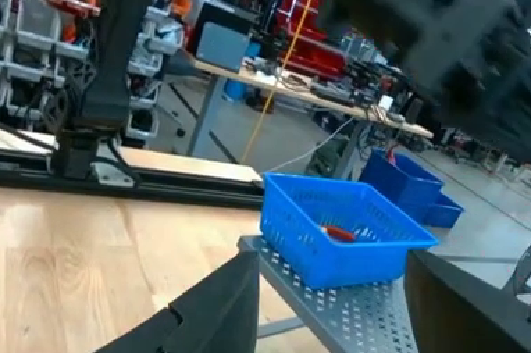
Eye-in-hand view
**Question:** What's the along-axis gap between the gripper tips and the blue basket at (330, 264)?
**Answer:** 23.0 cm

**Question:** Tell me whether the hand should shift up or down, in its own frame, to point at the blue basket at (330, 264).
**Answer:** down

